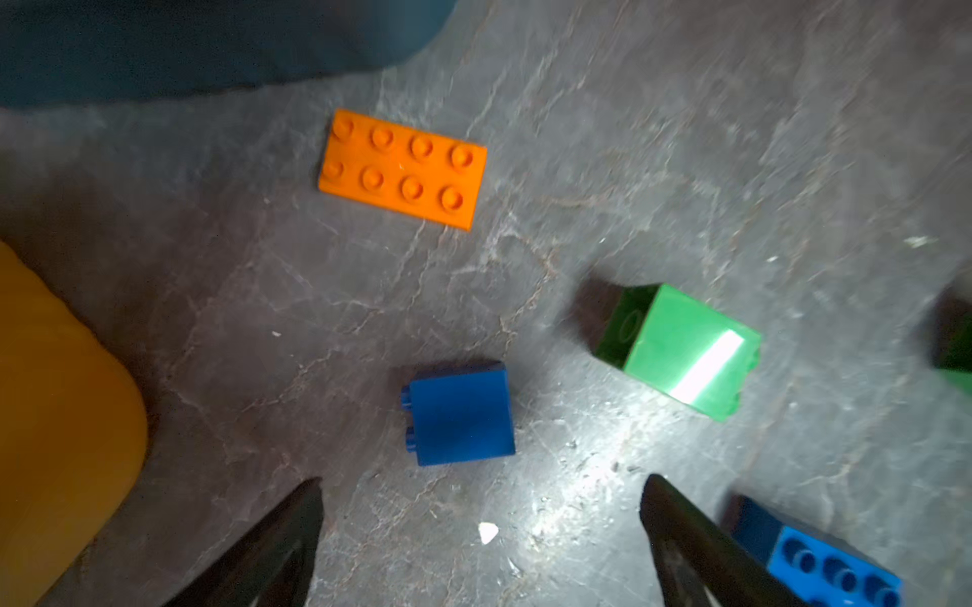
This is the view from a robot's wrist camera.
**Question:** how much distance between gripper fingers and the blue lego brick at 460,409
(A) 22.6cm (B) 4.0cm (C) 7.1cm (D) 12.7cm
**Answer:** (B)

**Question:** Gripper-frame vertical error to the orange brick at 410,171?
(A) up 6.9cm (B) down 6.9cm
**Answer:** (A)

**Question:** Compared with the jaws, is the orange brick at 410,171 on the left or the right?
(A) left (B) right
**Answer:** (A)

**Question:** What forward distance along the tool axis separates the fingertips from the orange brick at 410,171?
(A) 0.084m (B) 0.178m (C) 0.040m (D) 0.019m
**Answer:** (A)

